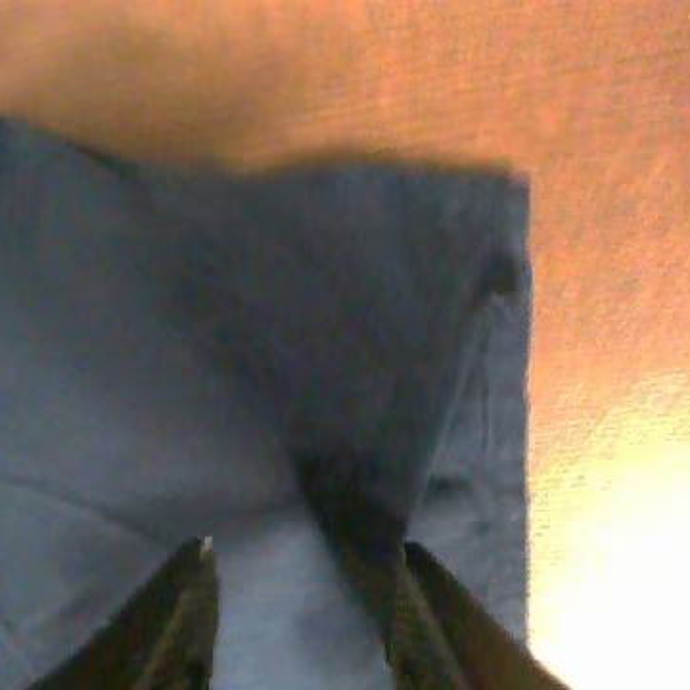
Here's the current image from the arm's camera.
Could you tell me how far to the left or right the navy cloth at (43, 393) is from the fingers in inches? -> 4 left
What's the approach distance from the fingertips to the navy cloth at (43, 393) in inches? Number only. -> 6
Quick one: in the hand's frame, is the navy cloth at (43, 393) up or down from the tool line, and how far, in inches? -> 2 down
